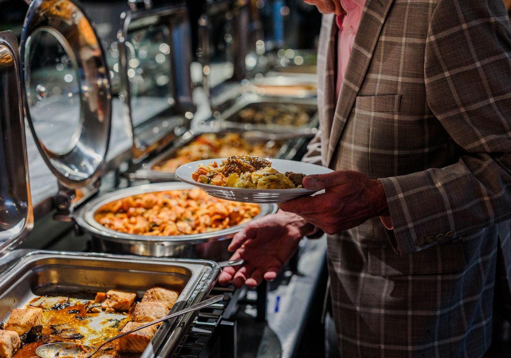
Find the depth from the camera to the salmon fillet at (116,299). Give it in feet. The depth is 4.8 feet.
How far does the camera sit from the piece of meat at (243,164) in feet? Maybe 4.7 feet.
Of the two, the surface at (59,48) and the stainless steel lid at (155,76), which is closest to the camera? The surface at (59,48) is closer to the camera.
